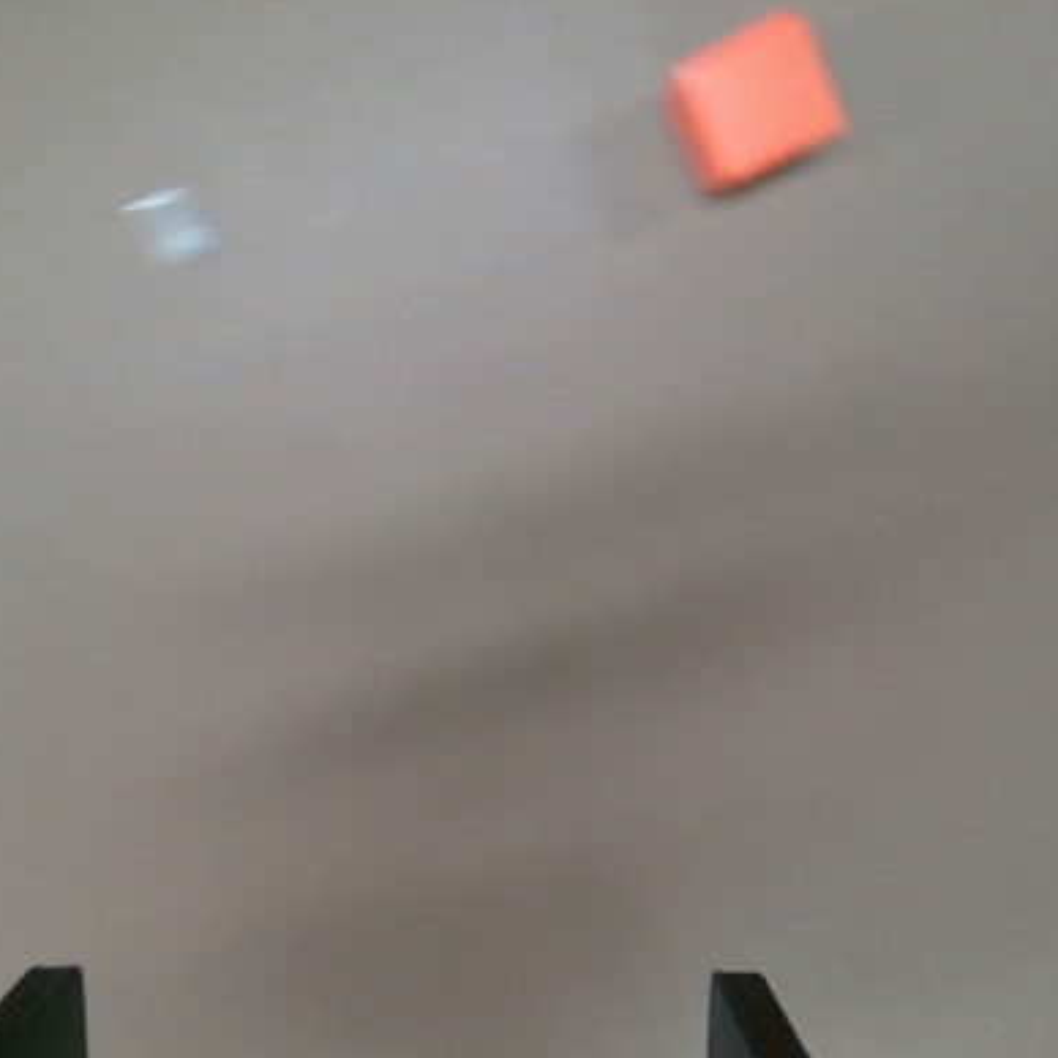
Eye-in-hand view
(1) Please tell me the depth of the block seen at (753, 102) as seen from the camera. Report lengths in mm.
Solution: 427
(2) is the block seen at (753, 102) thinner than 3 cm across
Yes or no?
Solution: no
